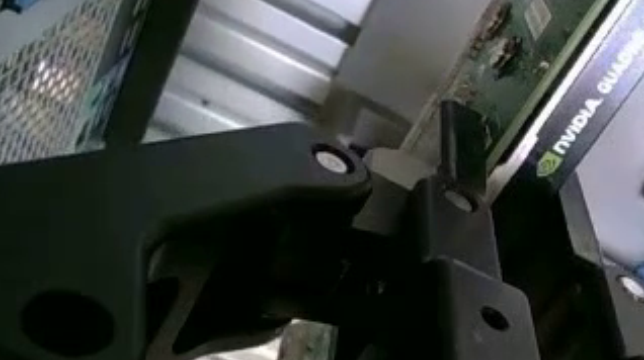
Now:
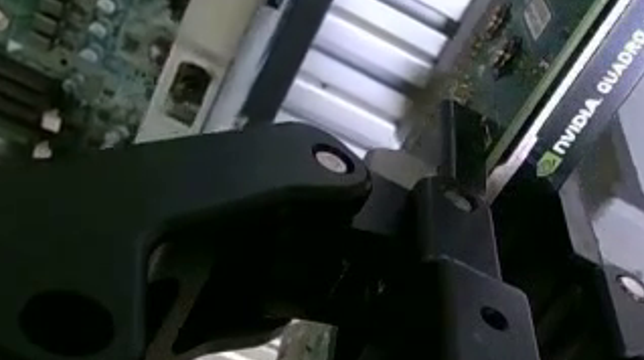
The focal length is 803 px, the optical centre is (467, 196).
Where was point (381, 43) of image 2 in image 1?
[269, 51]
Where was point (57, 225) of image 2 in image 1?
on the gripper
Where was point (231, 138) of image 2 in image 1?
on the gripper
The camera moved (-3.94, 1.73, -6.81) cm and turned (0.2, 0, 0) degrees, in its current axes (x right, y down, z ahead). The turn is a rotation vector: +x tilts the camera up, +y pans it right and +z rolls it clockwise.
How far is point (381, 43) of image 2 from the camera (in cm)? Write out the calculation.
Match in image 1: (269, 51)
Lens distortion: small
Corrected for the turn = (269, 51) rotated by (-0.2, 0, 0) degrees = (269, 54)
Disparity in x = 269 - 381 = -112 px
Pixels from centre = 269 - 467 = -198 px
Depth = (focal length * move right - pixels from centre * move ahead) / disparity = (803 * (-3.94) - (-198) * (-6.81)) / (-112) = (-3163.82 - 1348.38) / (-112) = -4512.2 / (-112) = 40.3 cm
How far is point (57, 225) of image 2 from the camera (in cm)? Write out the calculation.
Match in image 1: it moves with the camera, so can't triangulate
Estimated depth ~ 7.4 cm
